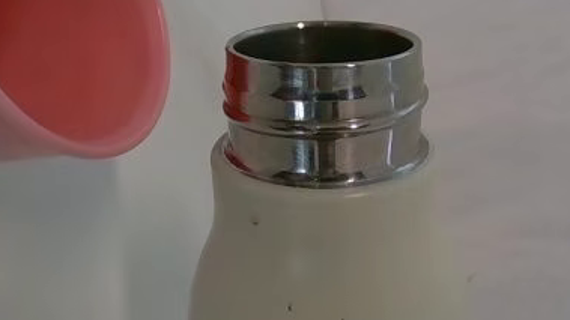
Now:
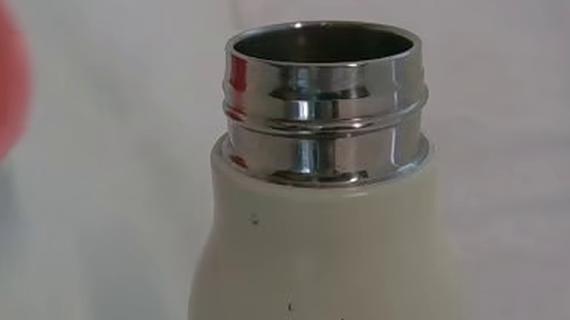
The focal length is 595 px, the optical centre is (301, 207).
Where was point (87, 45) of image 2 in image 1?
[187, 28]
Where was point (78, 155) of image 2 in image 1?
[174, 142]
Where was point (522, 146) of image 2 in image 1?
out of view
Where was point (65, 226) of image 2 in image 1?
[159, 214]
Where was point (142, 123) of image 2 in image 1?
hidden
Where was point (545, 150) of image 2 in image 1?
out of view
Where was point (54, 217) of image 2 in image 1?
[150, 204]
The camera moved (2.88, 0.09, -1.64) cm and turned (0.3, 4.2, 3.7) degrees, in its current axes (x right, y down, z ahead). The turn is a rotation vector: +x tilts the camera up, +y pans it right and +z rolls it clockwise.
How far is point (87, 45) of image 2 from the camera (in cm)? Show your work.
In image 1: (187, 28)
Lens distortion: small
With the camera's turn undone = (187, 28) rotated by (-0.3, -4.2, -3.7) degrees = (130, 38)
Disparity in x = 130 - 87 = 43 px
Pixels from centre = 130 - 301 = -171 px
Depth = (focal length * move right - pixels from centre * move ahead) / disparity = (595 * 2.88 - (-171) * (-1.64)) / 43 = (1713.6 - 280.44) / 43 = 1433.16 / 43 = 33.3 cm
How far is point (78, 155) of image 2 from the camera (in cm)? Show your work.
In image 1: (174, 142)
Lens distortion: small
With the camera's turn undone = (174, 142) rotated by (-0.3, -4.2, -3.7) degrees = (124, 154)
Disparity in x = 124 - 78 = 46 px
Pixels from centre = 124 - 301 = -177 px
Depth = (focal length * move right - pixels from centre * move ahead) / disparity = (595 * 2.88 - (-177) * (-1.64)) / 46 = (1713.6 - 290.28) / 46 = 1423.32 / 46 = 30.9 cm
